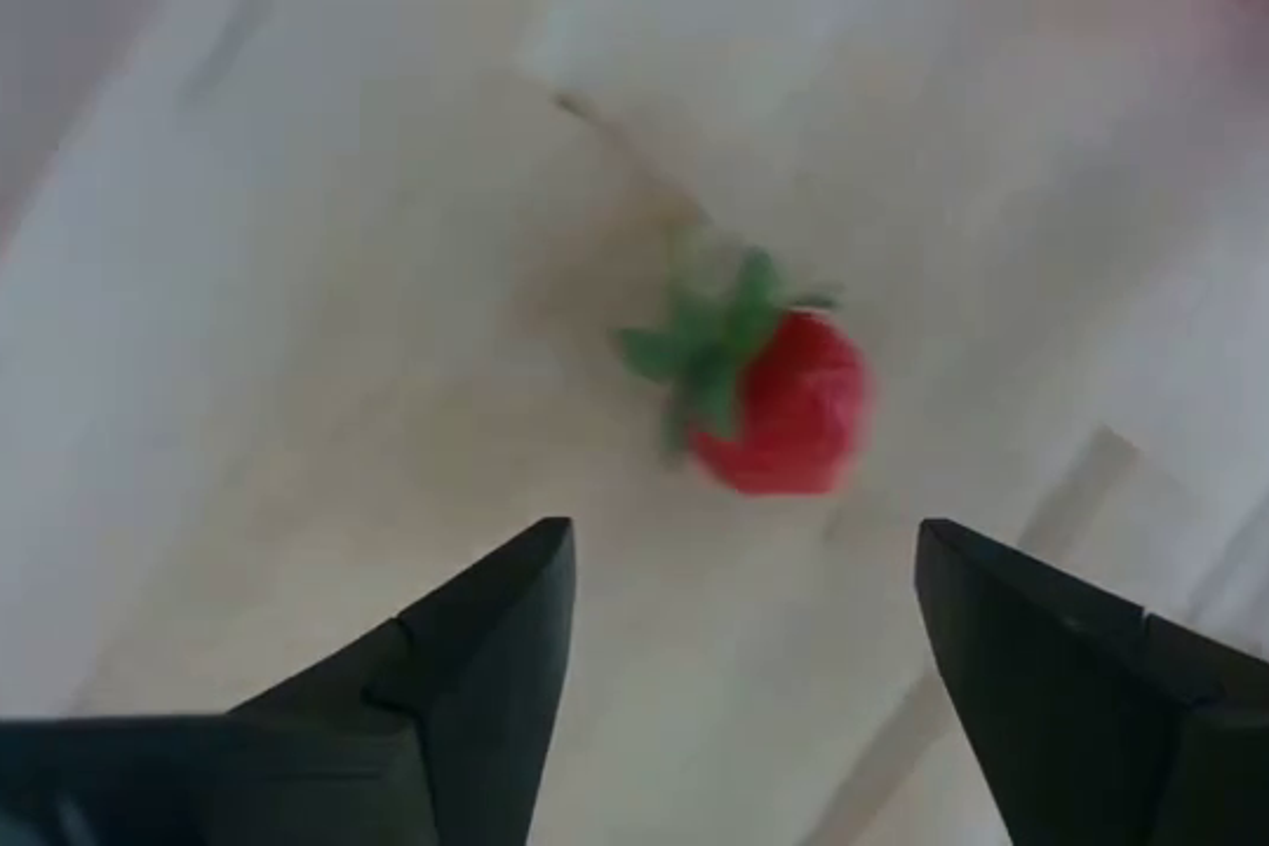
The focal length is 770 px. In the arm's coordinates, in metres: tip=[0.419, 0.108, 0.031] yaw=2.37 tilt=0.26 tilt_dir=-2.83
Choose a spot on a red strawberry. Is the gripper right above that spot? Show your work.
Red strawberry: pixel (762, 405)
Where the gripper would land: (726, 494)
Offset right in the picture: about 0.002 m
Offset up in the picture: about 0.019 m
Picture right, in the arm's axes = (cos(yaw), sin(yaw)) = (cos(2.37), sin(2.37)) = (-0.717, 0.697)
Picture up, in the arm's axes = (-sin(yaw), cos(yaw)) = (-0.697, -0.717)
Move = offset right * picture right + offset up * picture up = 0.002 * (-0.717, 0.697) + 0.019 * (-0.697, -0.717) = (-0.015, -0.012) m
Target = tip + move = (0.419, 0.108) + (-0.015, -0.012) = (0.404, 0.096) m
Length of the move = sqrt((-0.015)^2 + (-0.012)^2) = 0.019 m
Lined up (within 0.02 m)? 0.019 < 0.02, so yes
